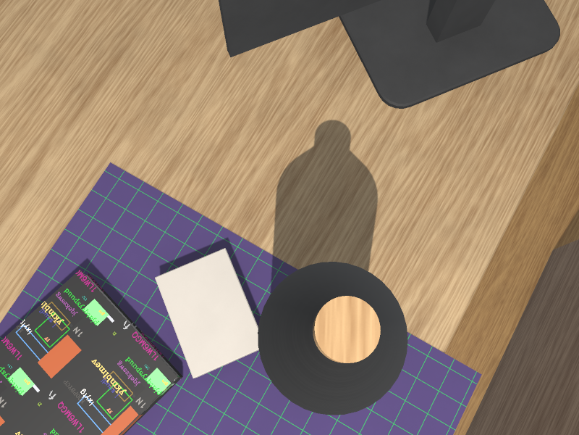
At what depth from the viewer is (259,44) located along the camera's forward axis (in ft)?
1.764

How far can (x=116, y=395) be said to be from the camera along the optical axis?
1.726 feet

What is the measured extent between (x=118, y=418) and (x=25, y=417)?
0.273 feet

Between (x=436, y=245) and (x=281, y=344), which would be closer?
(x=281, y=344)

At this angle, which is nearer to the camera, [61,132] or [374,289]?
[374,289]

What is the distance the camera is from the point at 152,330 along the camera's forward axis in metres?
0.566

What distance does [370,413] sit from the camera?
550mm

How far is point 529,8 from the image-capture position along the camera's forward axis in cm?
64.6

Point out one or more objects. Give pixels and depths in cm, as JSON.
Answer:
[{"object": "bottle", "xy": [334, 336], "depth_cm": 26.2}]

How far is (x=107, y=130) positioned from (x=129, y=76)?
0.215 feet

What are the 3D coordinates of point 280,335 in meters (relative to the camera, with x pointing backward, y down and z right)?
(-0.314, 0.064, -0.005)

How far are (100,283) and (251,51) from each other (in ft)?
0.968

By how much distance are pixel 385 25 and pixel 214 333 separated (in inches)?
14.87

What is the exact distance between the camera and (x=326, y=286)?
1.018ft

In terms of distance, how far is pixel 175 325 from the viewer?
1.776 feet

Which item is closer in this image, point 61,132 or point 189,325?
point 189,325

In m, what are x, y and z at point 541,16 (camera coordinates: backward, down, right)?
(-0.644, -0.224, 0.280)

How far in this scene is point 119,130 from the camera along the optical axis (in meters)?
0.617
